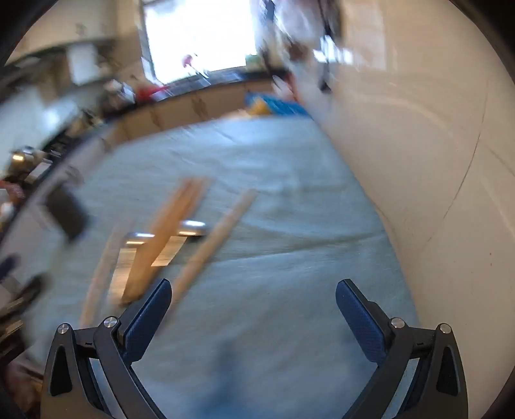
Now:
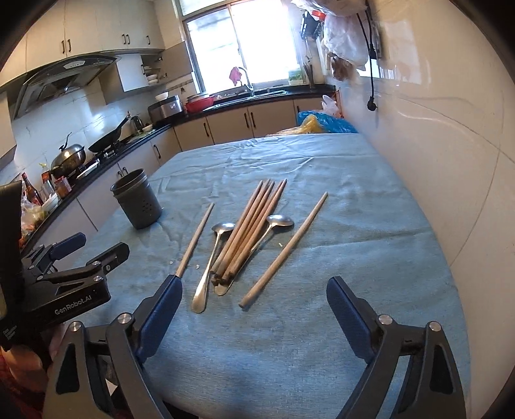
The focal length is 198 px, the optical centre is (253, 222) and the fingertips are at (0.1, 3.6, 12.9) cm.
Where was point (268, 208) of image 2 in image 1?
[185, 212]
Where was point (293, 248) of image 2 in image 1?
[203, 263]
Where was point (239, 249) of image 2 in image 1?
[148, 265]
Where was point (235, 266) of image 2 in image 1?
[141, 286]
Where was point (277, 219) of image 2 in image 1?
[191, 226]
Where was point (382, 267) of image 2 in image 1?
[312, 286]
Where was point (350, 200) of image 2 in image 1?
[282, 198]
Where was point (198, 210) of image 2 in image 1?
[121, 217]
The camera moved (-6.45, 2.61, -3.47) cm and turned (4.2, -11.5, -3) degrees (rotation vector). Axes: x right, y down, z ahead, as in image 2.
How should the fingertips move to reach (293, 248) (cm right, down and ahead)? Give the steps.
In image 1: (203, 263)
Lens distortion: small
Without the rotation = (203, 263) rotated by (-4.2, 11.5, 3) degrees = (241, 275)
Disparity in x = 241 - 293 = -52 px
Pixels from centre = 241 - 253 = -12 px
Depth = (focal length * move right - pixels from centre * move ahead) / disparity = (198 * (-6.45) - (-12) * (-3.47)) / (-52) = (-1277.1 - 41.64) / (-52) = -1318.74 / (-52) = 25.4 cm
Right of the camera = (x - centre x) * depth / focal length = (293 - 253) * 25.4 / 198 = 5.1 cm
Down from the camera = (y - centre y) * depth / focal length = (248 - 222) * 25.4 / 198 = 3.3 cm
From the fingertips = (right, down, depth) - fingertips = (5.1, 3.3, 25.4) - (0.1, 3.6, 12.9) = (5.0, -0.3, 12.5) cm
Would closing now pinch that exact spot? no
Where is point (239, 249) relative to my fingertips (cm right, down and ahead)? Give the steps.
In image 1: (148, 265)
Lens distortion: too large to triangulate
Depth ≈ 25.4 cm
Right of the camera = (x - centre x) * depth / focal length = (239 - 253) * 25.4 / 198 = -1.8 cm
Down from the camera = (y - centre y) * depth / focal length = (249 - 222) * 25.4 / 198 = 3.5 cm
From the fingertips = (right, down, depth) - fingertips = (-1.8, 3.5, 25.4) - (0.1, 3.6, 12.9) = (-1.9, -0.1, 12.5) cm
Would closing now pinch that exact spot? no
